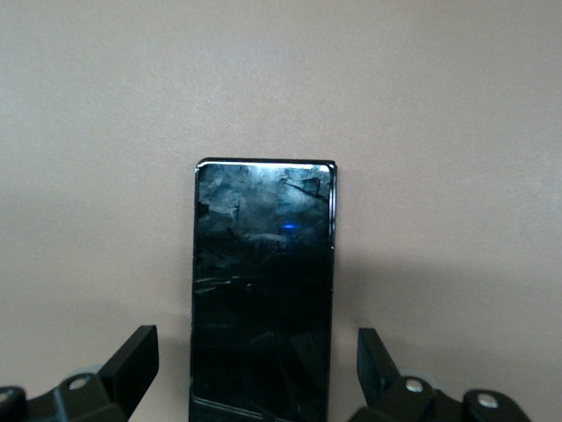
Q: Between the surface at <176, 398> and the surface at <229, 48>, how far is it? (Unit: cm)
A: That's roughly 19 cm.
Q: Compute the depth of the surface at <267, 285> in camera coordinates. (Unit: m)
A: I'd estimate 0.17 m.
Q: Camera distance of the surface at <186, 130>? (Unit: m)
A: Maybe 0.18 m.
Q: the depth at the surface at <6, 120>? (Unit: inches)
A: 7 in, roughly.
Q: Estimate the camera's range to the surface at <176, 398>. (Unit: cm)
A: I'd estimate 19 cm.
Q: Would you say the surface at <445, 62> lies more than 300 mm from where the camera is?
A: no
